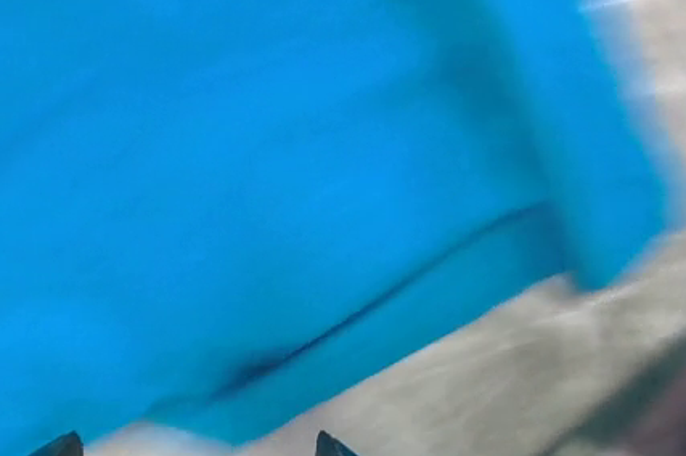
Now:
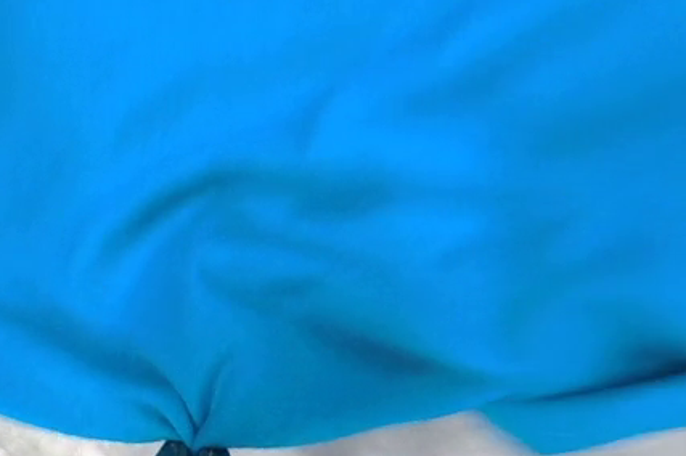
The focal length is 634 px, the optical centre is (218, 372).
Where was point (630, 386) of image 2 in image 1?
[229, 394]
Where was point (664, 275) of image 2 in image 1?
[211, 311]
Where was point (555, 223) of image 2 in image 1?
[123, 293]
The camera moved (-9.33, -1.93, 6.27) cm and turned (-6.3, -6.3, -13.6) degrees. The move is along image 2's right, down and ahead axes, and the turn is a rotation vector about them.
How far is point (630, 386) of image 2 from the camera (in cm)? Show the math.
Match in image 1: (229, 394)
Lens distortion: small
Corrected for the turn = (229, 394) rotated by (6.3, 6.3, 13.6) degrees = (301, 335)
Parallax in x = 301 - 630 = -329 px
Pixels from centre = 301 - 218 = 83 px
Depth = (focal length * move right - pixels from centre * move ahead) / parallax = (634 * (-9.33) - 83 * 6.27) / (-329) = (-5915.22 - 520.41) / (-329) = -6435.63 / (-329) = 19.6 cm
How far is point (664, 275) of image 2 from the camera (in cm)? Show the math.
Match in image 1: (211, 311)
Lens distortion: small
Corrected for the turn = (211, 311) rotated by (6.3, 6.3, 13.6) degrees = (304, 248)
Parallax in x = 304 - 664 = -360 px
Pixels from centre = 304 - 218 = 86 px
Depth = (focal length * move right - pixels from centre * move ahead) / parallax = (634 * (-9.33) - 86 * 6.27) / (-360) = (-5915.22 - 539.22) / (-360) = -6454.44 / (-360) = 17.9 cm
